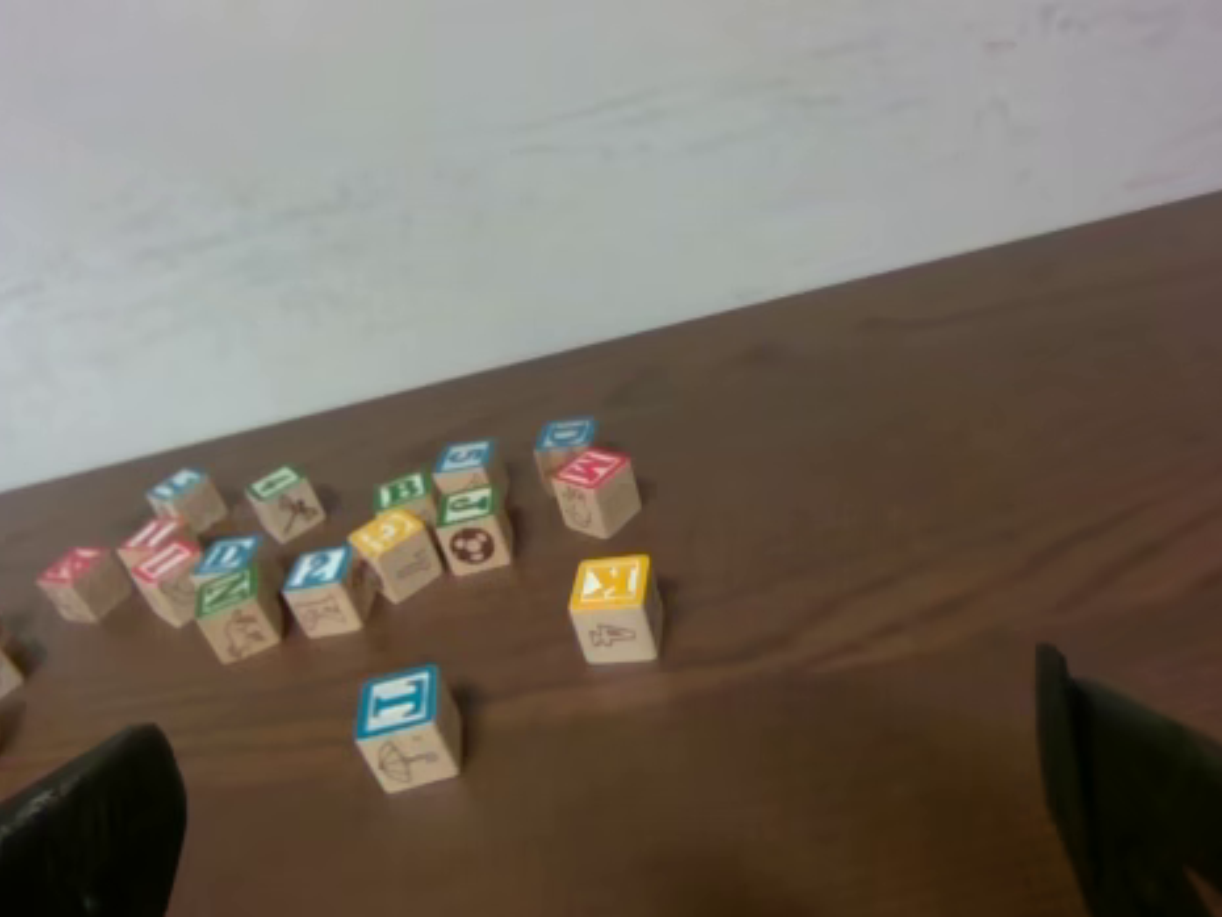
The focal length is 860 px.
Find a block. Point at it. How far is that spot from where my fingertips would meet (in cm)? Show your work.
Where the fingertips would meet: at (583, 782), depth ≈ 9.5 cm
Block: at (411, 737), depth ≈ 30.1 cm
Ahead = object depth - fingertip depth = 30.1 - 9.5 = 20.6 cm
Right of the fingertips ≈ -6.2 cm
Down from the fingertips ≈ 6.0 cm
Total distance = √(ahead² + right² + down²) = √(20.6² + (-6.2)² + 6.0²) = 22.3 cm
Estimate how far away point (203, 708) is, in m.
0.385
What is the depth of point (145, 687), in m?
0.409
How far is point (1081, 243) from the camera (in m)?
0.570
